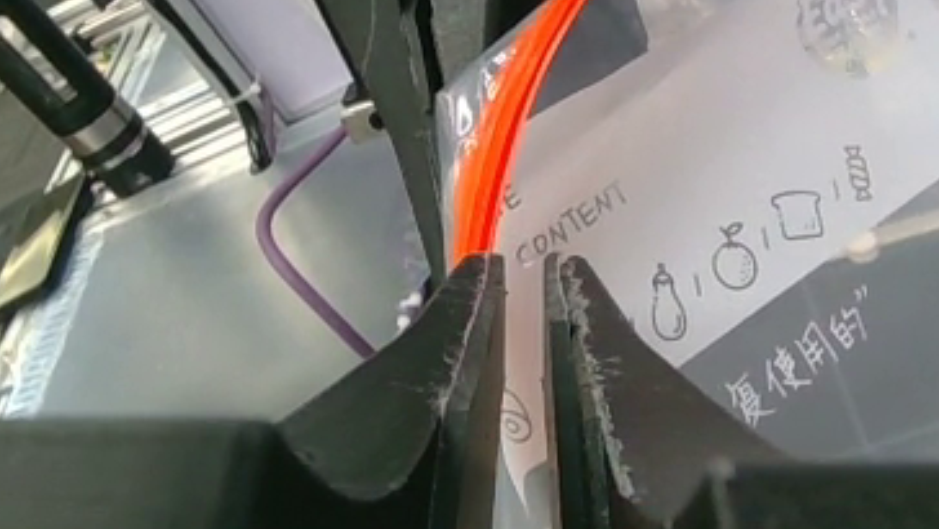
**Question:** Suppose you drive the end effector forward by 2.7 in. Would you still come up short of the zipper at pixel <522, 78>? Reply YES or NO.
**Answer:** NO

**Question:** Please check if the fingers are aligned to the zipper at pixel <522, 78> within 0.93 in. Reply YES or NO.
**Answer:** YES

